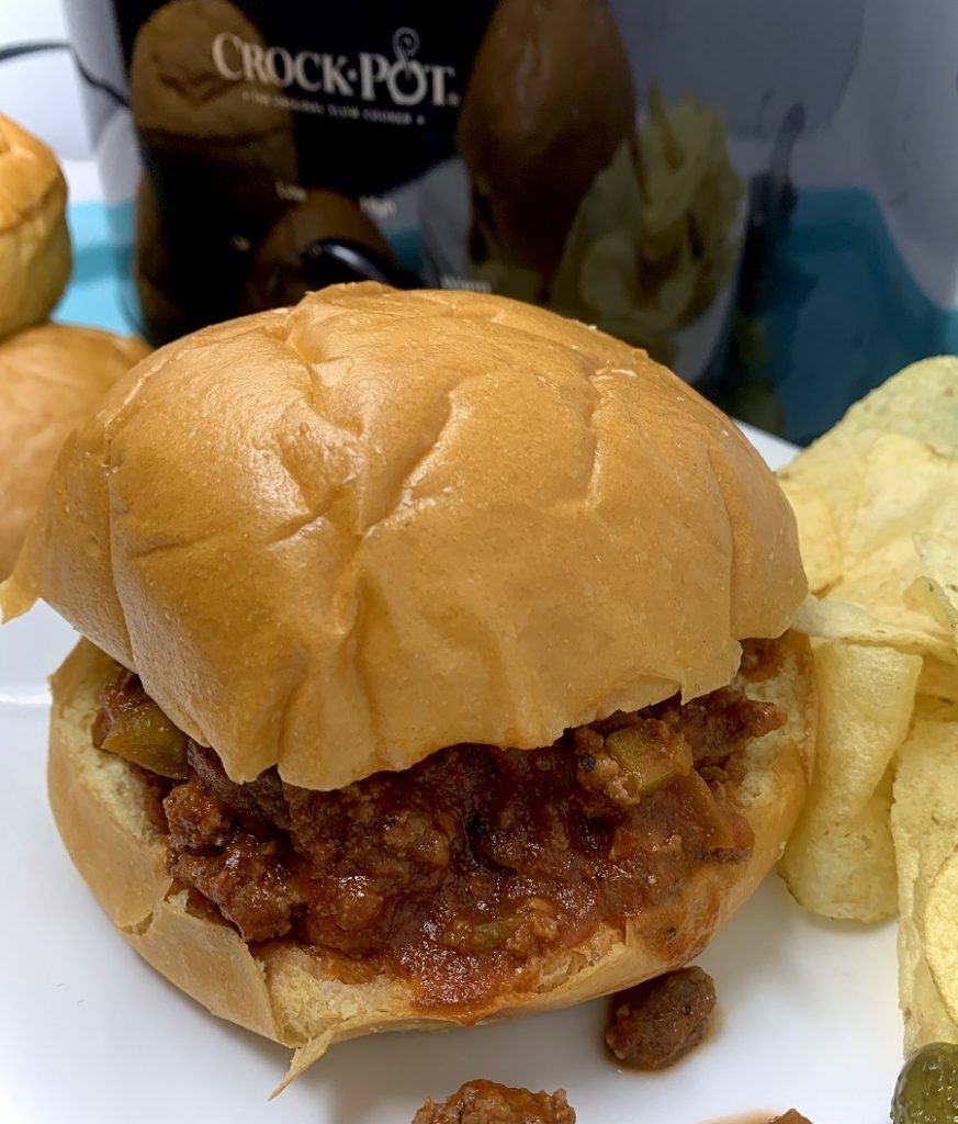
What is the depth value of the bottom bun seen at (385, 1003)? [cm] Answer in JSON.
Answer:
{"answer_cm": 23.8}
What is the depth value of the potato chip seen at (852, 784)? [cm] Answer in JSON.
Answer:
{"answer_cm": 27.0}
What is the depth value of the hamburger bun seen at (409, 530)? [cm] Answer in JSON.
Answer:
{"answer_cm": 22.2}
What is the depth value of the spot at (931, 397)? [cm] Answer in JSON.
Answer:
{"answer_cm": 31.2}
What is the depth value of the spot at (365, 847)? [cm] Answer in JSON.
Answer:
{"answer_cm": 24.2}
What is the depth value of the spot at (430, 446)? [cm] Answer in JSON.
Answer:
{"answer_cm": 22.7}
